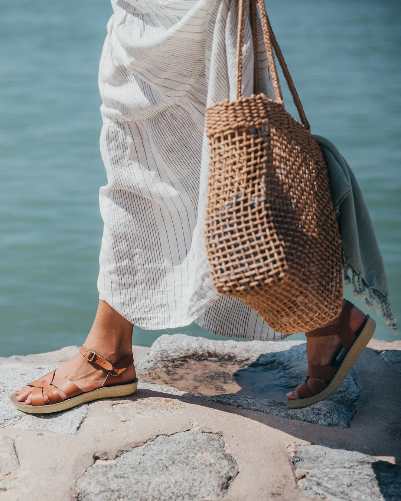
What's the end-to-end length of the tan leather sandal @ column 74, row 389? -> About 0.26 metres.
How far off is the tan leather sandal @ column 74, row 389 from the teal fringed towel @ column 357, row 236? -> About 0.64 metres.
